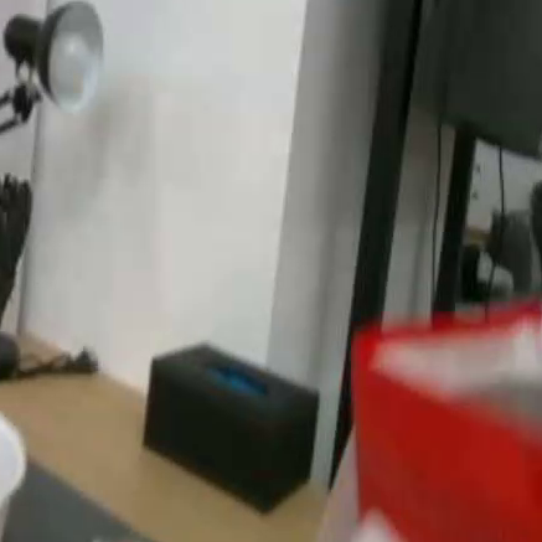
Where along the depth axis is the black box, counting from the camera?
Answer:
About 74.4 cm.
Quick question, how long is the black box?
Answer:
Maybe 22.7 cm.
